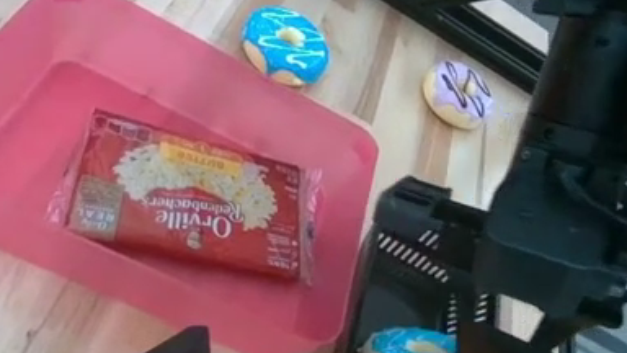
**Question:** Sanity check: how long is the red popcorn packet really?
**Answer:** 0.175 m.

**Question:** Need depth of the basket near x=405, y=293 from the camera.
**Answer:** 0.436 m from the camera.

